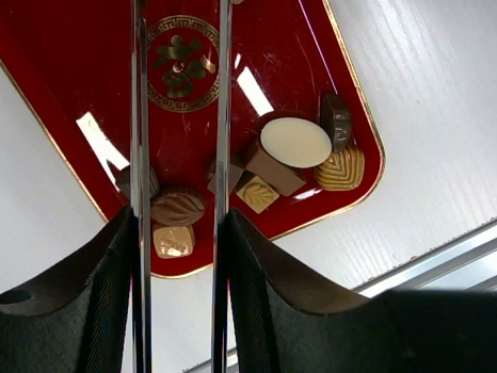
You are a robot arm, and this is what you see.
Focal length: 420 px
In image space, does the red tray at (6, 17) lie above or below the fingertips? Above
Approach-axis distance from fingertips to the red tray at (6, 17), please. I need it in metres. 0.132 m
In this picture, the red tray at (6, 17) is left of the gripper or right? Left
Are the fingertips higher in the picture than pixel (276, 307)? Yes
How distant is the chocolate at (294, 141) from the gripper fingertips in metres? 0.114 m
